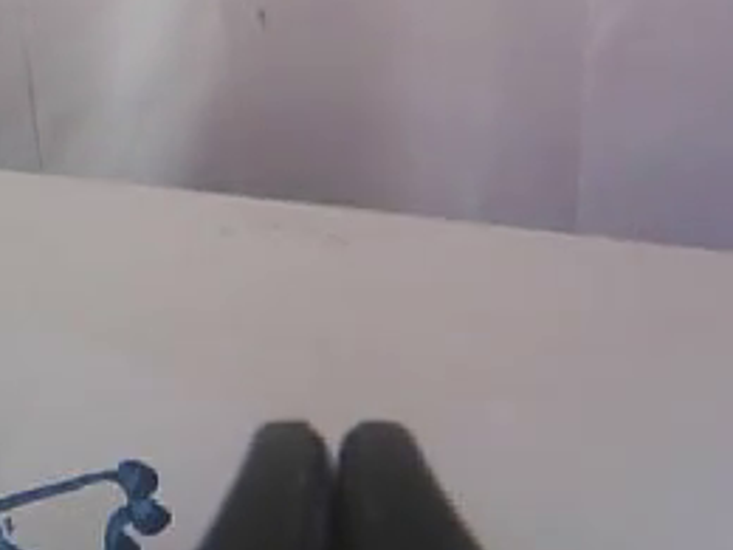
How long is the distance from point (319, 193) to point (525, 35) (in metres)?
0.202

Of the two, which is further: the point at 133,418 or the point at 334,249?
the point at 334,249

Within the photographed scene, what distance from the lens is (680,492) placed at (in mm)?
707

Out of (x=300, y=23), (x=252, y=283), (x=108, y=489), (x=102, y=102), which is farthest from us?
(x=102, y=102)

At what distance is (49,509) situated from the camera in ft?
2.293

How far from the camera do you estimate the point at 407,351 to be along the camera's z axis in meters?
0.792

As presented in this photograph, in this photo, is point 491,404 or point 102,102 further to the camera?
point 102,102

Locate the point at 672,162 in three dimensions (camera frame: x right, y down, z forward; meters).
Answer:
(0.203, -0.075, 0.931)

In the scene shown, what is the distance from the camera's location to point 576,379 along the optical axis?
30.41 inches

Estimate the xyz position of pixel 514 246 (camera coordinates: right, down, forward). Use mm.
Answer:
(92, -18, 871)

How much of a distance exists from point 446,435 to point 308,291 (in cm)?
14.2

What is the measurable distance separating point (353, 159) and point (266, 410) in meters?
0.282

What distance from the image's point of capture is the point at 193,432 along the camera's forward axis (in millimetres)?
740

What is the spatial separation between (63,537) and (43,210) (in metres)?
0.286

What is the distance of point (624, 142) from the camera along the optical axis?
93.0 cm

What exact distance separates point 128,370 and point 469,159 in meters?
0.306

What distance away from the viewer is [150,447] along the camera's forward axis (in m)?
0.732

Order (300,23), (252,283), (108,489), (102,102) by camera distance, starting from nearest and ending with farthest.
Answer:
(108,489), (252,283), (300,23), (102,102)

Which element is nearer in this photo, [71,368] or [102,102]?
[71,368]

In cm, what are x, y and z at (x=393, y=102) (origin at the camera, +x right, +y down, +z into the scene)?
(1.9, -11.8, 94.8)

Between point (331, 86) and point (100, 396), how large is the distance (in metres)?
0.297

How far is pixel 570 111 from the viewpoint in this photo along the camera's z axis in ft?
3.032

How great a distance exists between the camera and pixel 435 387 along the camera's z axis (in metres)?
0.769
